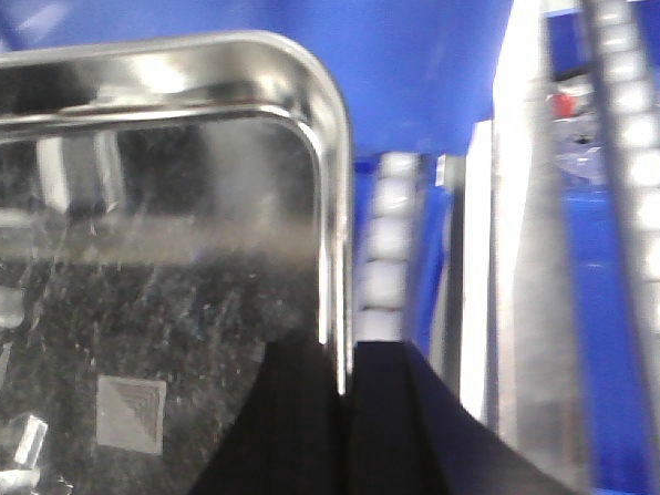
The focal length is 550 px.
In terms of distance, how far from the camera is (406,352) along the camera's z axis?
0.353ft

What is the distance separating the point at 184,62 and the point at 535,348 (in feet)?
0.722

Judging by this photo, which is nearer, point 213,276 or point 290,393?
point 290,393

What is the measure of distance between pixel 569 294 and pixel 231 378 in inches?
8.31

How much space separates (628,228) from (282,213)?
25.8cm

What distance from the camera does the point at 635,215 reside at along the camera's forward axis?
336 millimetres

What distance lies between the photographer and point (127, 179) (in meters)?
0.172

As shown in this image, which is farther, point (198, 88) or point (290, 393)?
point (198, 88)

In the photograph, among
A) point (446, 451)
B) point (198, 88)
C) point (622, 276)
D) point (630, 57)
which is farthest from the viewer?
point (630, 57)

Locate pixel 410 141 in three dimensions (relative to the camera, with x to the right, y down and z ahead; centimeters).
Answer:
(5.6, -7.4, 37.9)

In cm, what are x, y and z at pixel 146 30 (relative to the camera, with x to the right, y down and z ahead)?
(-10.7, -12.7, 31.8)

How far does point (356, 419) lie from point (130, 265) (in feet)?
0.350

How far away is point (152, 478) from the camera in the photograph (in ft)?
0.529

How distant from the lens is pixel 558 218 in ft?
1.073

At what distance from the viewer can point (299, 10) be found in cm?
27.0

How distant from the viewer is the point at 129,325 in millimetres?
165

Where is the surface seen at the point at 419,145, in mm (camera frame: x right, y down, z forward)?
(62, -71, 382)

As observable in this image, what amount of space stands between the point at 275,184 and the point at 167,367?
6.2cm

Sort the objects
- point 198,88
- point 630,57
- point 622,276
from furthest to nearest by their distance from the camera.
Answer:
point 630,57 > point 622,276 > point 198,88

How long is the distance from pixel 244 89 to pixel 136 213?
53 mm

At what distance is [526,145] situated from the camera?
0.356 metres

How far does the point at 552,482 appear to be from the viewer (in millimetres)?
67

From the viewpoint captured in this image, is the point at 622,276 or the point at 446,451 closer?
the point at 446,451
